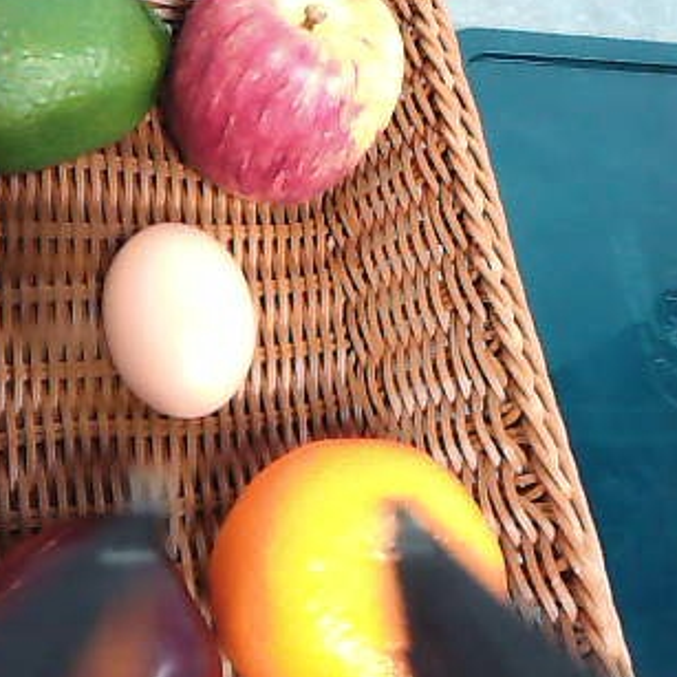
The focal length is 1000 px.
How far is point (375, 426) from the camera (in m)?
0.324
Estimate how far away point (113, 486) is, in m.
0.292
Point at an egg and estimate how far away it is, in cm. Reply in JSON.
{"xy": [177, 301], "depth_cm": 28.0}
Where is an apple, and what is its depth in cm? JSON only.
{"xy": [289, 58], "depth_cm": 28.7}
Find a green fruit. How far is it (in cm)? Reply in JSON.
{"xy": [40, 67], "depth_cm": 27.7}
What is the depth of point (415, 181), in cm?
33.0
